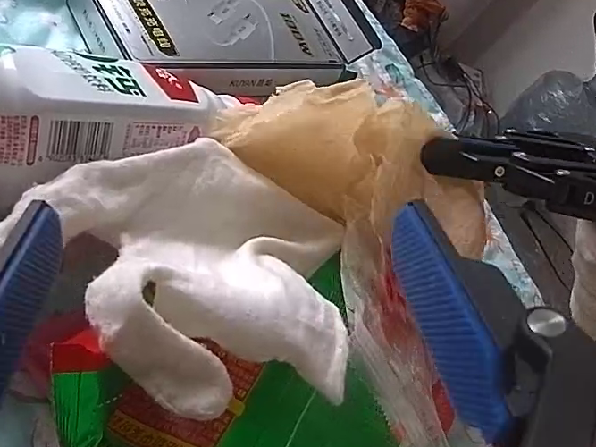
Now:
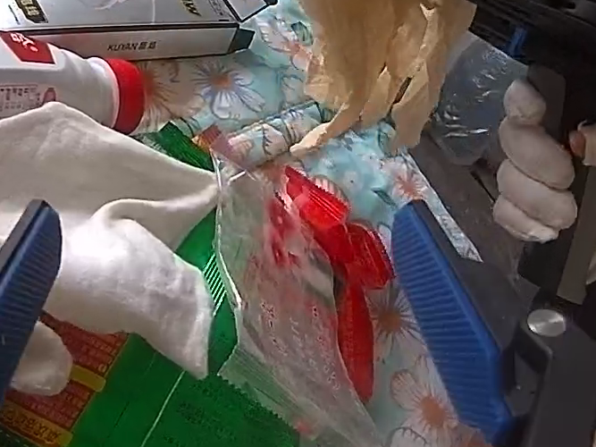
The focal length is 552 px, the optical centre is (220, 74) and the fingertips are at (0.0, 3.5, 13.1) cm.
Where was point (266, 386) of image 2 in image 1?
[380, 413]
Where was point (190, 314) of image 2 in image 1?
[332, 346]
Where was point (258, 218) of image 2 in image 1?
[375, 259]
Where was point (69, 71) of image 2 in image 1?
[211, 111]
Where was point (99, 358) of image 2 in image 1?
[239, 385]
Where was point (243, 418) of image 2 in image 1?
[361, 443]
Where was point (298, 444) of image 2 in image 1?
out of view
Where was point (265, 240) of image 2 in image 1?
[381, 279]
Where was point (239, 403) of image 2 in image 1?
[359, 428]
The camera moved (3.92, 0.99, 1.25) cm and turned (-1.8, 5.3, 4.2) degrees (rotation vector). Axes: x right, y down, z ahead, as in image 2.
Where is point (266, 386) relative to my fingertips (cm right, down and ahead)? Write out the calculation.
Match in image 1: (380, 413)
Lens distortion: too large to triangulate
Depth by eye: about 14.2 cm
Right of the camera: about 1.3 cm
Down from the camera: about 9.1 cm
Offset = (right, down, depth) - fingertips = (1.3, 9.1, 14.2) - (0.0, 3.5, 13.1) = (1.3, 5.6, 1.1) cm
Between the fingers? no
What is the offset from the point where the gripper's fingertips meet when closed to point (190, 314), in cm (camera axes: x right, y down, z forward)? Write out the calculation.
Match in image 1: (332, 346)
Lens distortion: too large to triangulate
Depth by eye: about 16.2 cm
Right of the camera: about -0.9 cm
Down from the camera: about 7.5 cm
Offset = (right, down, depth) - fingertips = (-0.9, 7.5, 16.2) - (0.0, 3.5, 13.1) = (-0.9, 4.0, 3.1) cm
Between the fingers? no
